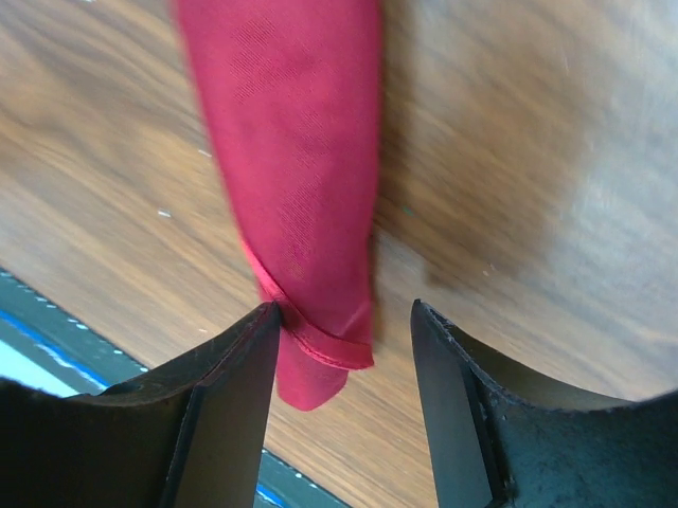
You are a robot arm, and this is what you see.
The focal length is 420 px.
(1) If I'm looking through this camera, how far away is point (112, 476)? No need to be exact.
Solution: 5cm
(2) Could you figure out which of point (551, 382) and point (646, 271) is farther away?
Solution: point (646, 271)
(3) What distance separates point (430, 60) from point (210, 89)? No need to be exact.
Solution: 6cm
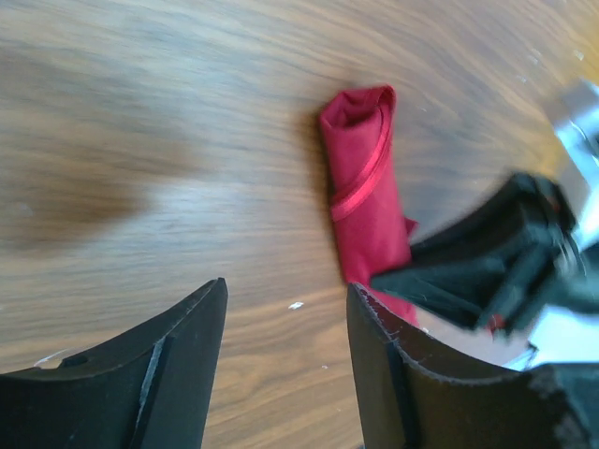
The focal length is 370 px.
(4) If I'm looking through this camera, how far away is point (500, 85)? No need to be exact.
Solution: 31cm
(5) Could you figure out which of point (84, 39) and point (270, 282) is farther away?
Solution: point (270, 282)
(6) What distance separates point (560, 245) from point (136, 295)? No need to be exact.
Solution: 23cm
